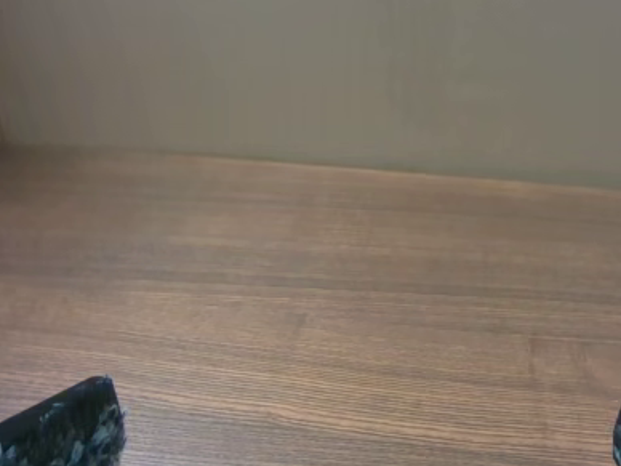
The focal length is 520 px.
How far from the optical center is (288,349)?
36.0 centimetres

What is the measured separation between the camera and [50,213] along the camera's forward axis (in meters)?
0.546

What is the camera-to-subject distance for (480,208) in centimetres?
53.1

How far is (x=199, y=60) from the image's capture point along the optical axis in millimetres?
620

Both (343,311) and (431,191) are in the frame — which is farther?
(431,191)

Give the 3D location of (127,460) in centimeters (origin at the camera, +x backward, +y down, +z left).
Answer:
(-29.3, 12.2, 9.7)

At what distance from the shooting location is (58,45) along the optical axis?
0.651 metres

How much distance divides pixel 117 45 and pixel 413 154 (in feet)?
1.217

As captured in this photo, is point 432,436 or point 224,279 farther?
point 224,279

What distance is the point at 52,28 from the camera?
2.104 ft

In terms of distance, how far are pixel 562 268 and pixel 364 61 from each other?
12.25 inches

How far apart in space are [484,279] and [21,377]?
33.8 centimetres

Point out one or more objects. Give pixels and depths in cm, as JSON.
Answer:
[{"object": "plain wall", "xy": [421, 47], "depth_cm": 55.5}]

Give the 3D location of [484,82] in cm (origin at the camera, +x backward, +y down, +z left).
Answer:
(-55.8, -16.8, -19.4)

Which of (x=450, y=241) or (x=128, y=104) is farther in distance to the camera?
(x=128, y=104)

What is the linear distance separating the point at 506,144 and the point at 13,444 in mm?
593

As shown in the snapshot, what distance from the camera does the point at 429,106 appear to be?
0.585 meters

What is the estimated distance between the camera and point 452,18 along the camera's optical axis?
1.752 feet
